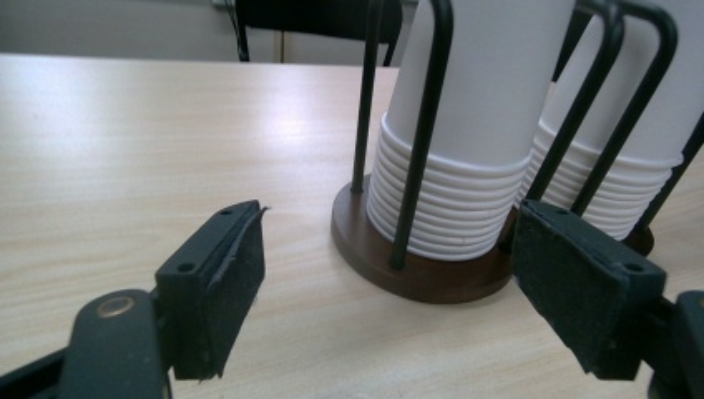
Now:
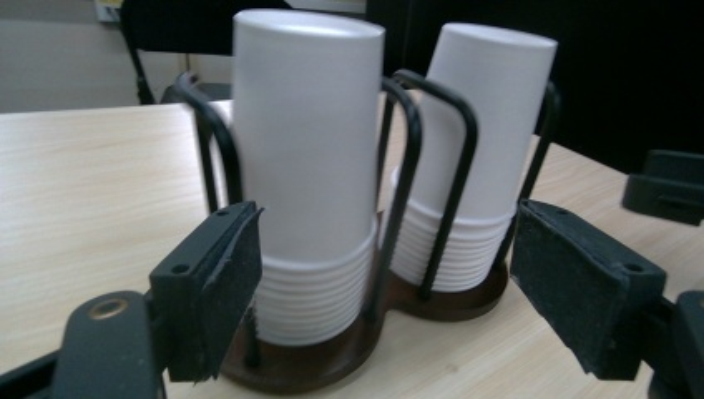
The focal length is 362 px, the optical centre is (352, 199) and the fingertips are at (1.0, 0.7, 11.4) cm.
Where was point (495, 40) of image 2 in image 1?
out of view
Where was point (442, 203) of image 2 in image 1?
[605, 138]
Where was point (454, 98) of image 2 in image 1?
[653, 10]
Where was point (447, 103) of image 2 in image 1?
[643, 19]
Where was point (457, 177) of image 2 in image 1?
[632, 103]
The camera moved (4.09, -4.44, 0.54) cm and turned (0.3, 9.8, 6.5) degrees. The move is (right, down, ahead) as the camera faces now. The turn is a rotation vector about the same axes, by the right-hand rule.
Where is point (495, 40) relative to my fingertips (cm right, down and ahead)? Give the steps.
Same point in image 1: out of view, so can't triangulate
Depth by eye ≈ 15.4 cm
Right of the camera = (x − centre x) × depth / focal length = (495 − 352) × 15.4 / 362 = 6.1 cm
Down from the camera = (y − centre y) × depth / focal length = (40 − 199) × 15.4 / 362 = -6.8 cm
From the fingertips = (right, down, depth) − fingertips = (6.1, -6.8, 15.4) − (1.0, 0.7, 11.4) = (5.1, -7.5, 4.0) cm
Between the fingers? no
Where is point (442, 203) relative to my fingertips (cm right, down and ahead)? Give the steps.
Same point in image 1: (605, 138)
Lens distortion: small
Corrected for the turn = (605, 138) rotated by (-0.3, -9.8, -6.5) degrees = (515, 123)
Shift in y = 123 − 203 = -80 px
Pixels from centre = 123 − 199 = -76 px
Depth = (focal length × move down − pixels from centre × move ahead) / shift = (362 × (-4.44) − (-76) × 0.54) / (-80) = (-1607.28 − (-41.04)) / (-80) = -1566.24 / (-80) = 19.6 cm
Right of the camera = (x − centre x) × depth / focal length = (442 − 352) × 19.6 / 362 = 4.9 cm
Down from the camera = (y − centre y) × depth / focal length = (203 − 199) × 19.6 / 362 = 0.2 cm
From the fingertips = (right, down, depth) − fingertips = (4.9, 0.2, 19.6) − (1.0, 0.7, 11.4) = (3.9, -0.5, 8.2) cm
Between the fingers? no
